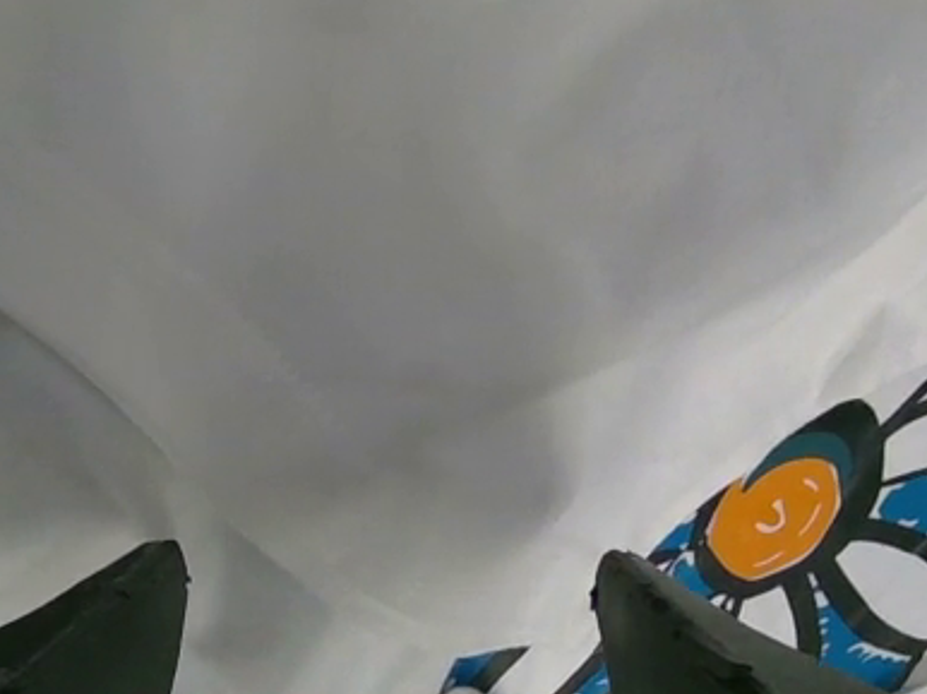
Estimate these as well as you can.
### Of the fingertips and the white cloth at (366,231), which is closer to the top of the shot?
the white cloth at (366,231)

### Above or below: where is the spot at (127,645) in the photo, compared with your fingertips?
below

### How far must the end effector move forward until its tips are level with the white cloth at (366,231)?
3.1 cm

